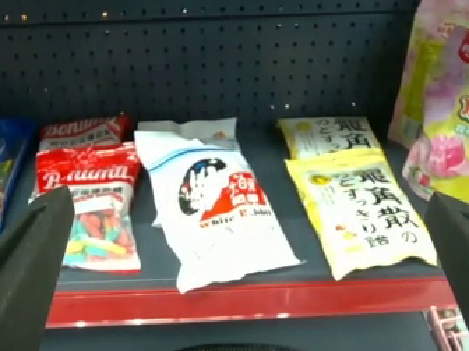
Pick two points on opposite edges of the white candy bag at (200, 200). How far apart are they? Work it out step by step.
Real size ≈ 11.0 cm
Opposite edges: (158, 213), (257, 183)
Size in pixels = √((257 − 158)² + (213 − 183)²) = 103 px
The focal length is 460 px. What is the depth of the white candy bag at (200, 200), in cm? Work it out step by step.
Depth = focal length × real size ÷ size in pixels = 460 × 11.0 ÷ 103 = 49.1 cm
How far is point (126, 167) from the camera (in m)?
0.535
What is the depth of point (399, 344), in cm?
80.9
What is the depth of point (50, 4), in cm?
51.9
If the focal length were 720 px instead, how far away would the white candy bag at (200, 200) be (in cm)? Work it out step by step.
Depth = focal length × real size ÷ size in pixels = 720 × 11.0 ÷ 103 = 76.9 cm
